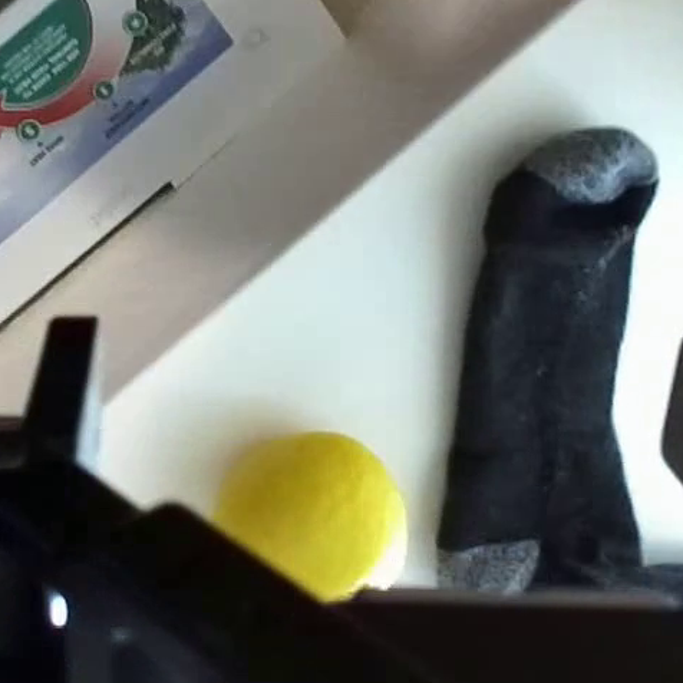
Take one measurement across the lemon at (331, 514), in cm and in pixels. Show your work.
Real size ≈ 7.1 cm
Endpoints: (240, 454), (401, 561)
Size in pixels = √((401 - 240)² + (561 - 454)²) = 193 px
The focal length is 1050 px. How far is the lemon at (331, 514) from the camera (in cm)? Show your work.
Depth = focal length × real size / size in pixels = 1050 × 7.1 / 193 = 38.6 cm
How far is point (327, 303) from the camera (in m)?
0.407
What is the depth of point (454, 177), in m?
0.408
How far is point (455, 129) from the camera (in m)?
0.403
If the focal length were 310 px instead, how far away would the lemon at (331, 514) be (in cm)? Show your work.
Depth = focal length × real size / size in pixels = 310 × 7.1 / 193 = 11.4 cm
